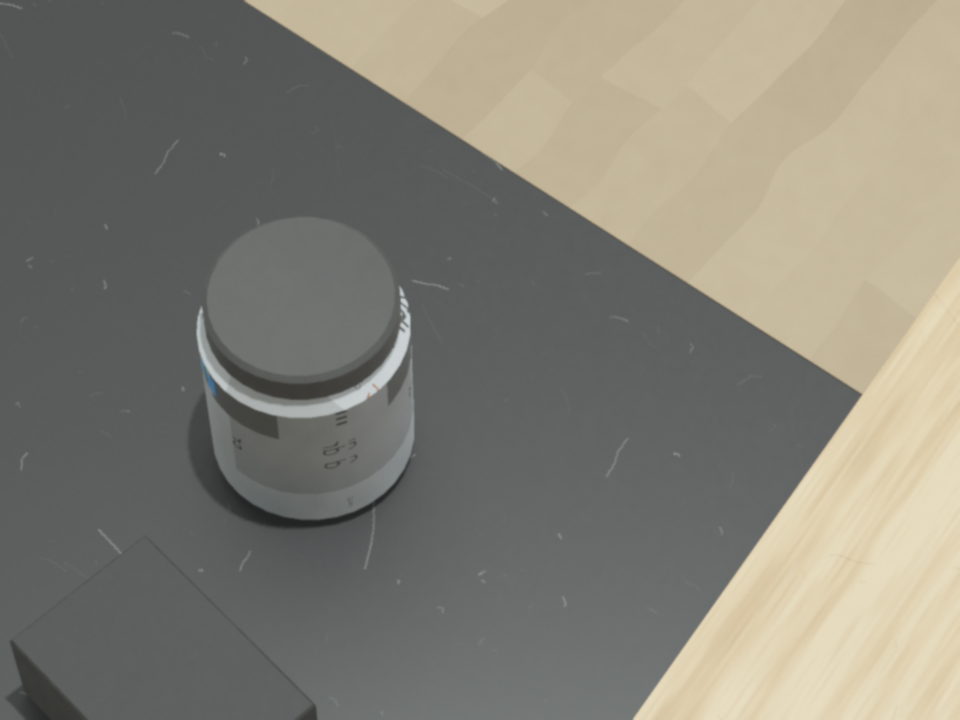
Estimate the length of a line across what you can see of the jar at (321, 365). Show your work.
True span ≈ 7.5 cm
Edges: (204, 383), (411, 352)
Span in the image = √((411 - 204)² + (383 - 352)²) = 209 px
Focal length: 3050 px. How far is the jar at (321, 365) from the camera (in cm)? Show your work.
Depth = focal length · true span / span in the image = 3050 · 7.5 / 209 = 109.4 cm
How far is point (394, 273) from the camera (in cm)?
108.6
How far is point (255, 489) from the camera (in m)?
1.13
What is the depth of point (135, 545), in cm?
109.2
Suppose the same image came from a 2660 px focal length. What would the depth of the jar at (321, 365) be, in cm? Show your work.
Depth = focal length · true span / span in the image = 2660 · 7.5 / 209 = 95.5 cm
